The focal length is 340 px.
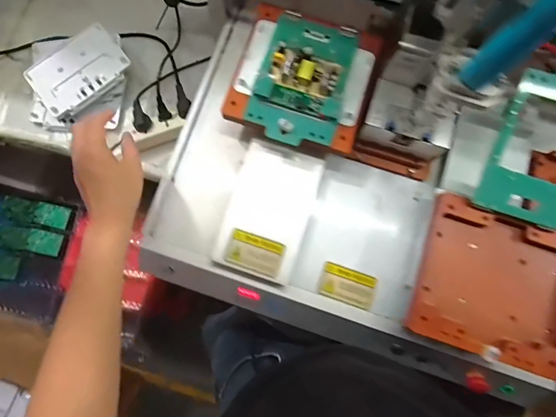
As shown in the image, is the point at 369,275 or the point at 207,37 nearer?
the point at 369,275

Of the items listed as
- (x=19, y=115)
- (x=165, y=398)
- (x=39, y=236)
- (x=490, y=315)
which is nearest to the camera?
(x=490, y=315)

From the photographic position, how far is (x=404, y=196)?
0.567 metres

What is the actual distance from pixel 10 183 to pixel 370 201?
1.046 meters

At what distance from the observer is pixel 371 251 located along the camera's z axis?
21.54 inches

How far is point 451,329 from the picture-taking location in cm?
47.4

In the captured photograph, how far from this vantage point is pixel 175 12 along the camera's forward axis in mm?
732

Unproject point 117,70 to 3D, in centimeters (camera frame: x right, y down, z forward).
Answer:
(-32.3, -27.6, 66.3)

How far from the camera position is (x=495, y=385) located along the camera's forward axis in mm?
529

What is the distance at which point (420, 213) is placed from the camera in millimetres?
563

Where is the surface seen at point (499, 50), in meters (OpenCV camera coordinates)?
(0.208, -0.149, 0.336)

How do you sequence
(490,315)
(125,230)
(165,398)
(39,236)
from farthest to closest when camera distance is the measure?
1. (165,398)
2. (39,236)
3. (490,315)
4. (125,230)

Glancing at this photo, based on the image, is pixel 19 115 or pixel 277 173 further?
pixel 19 115

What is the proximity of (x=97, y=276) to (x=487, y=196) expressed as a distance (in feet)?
1.641

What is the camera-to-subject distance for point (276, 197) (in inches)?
20.88

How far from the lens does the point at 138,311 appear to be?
36.13 inches

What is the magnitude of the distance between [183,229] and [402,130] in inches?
14.01

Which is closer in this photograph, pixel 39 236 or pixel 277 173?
pixel 277 173

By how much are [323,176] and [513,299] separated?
310 mm

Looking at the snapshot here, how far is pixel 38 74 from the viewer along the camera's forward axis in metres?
0.655

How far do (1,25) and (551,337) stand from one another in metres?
1.161

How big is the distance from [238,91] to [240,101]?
0.019m

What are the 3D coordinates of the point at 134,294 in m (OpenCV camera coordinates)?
(-0.393, 0.236, 0.919)
